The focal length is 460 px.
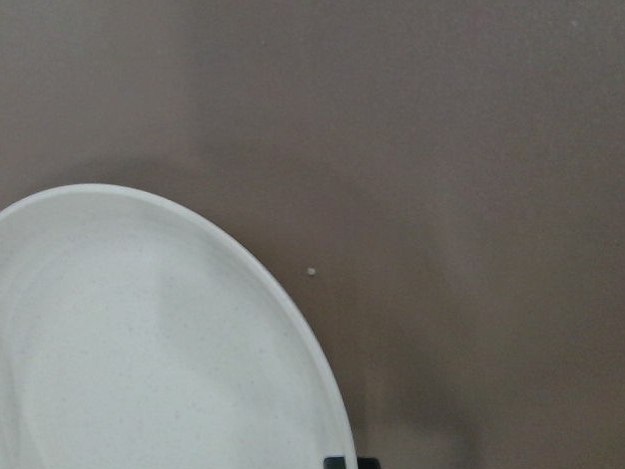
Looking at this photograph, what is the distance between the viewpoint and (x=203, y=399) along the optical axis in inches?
7.07

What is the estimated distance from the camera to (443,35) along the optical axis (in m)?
0.147

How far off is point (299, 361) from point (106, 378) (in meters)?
0.088

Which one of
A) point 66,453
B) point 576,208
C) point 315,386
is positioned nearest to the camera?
point 576,208

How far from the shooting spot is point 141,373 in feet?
0.617

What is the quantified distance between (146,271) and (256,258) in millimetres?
44

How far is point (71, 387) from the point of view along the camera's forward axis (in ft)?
0.660

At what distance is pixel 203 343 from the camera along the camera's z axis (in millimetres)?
177

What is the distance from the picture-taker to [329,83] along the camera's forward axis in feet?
0.524

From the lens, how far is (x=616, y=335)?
5.54 inches

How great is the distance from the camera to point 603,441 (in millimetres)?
145

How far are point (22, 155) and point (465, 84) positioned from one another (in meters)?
0.188

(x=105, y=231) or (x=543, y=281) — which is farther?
(x=105, y=231)

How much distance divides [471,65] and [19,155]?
0.631 ft

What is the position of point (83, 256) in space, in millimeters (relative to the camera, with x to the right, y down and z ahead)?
(-93, 9, 188)

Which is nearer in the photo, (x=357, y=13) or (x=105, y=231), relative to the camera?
(x=357, y=13)

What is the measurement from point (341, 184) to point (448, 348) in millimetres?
67

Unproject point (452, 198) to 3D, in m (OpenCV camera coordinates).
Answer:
(0.046, -0.012, 0.151)

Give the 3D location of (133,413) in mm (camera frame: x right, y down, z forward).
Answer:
(-73, 73, 191)

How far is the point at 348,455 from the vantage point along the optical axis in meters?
0.151

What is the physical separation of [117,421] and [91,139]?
118 millimetres

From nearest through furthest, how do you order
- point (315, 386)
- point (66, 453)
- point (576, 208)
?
point (576, 208) < point (315, 386) < point (66, 453)

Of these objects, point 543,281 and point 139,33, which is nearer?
point 543,281
